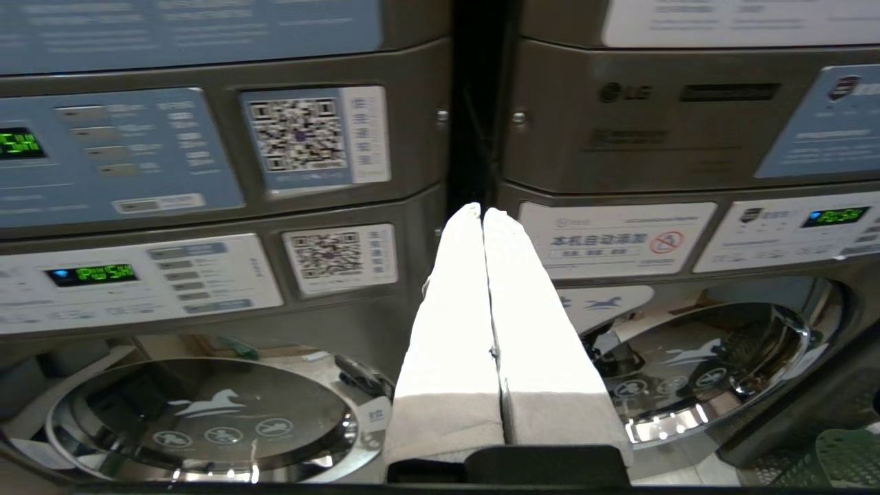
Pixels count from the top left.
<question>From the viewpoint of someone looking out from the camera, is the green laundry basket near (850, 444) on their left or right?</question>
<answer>right</answer>
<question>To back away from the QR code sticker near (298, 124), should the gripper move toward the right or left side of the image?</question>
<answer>right</answer>
